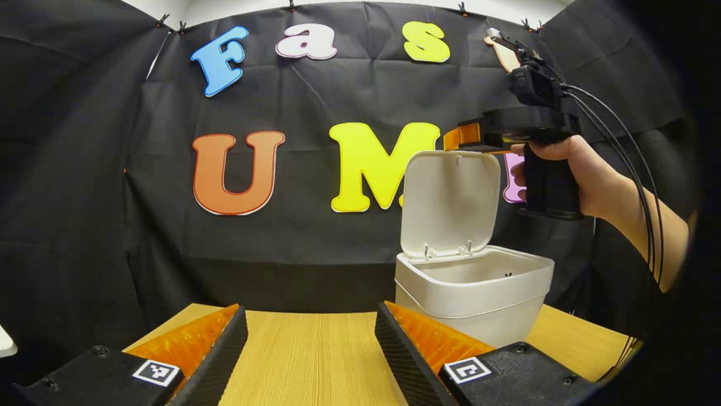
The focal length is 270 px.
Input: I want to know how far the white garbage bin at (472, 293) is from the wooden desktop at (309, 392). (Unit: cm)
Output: 33.9 centimetres
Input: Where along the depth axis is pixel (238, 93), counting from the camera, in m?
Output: 0.697 metres
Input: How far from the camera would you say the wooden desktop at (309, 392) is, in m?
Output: 0.334 metres
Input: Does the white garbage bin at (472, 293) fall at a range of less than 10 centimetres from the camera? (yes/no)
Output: no
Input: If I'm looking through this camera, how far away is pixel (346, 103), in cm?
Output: 74.6 centimetres
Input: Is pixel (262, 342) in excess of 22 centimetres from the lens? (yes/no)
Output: yes
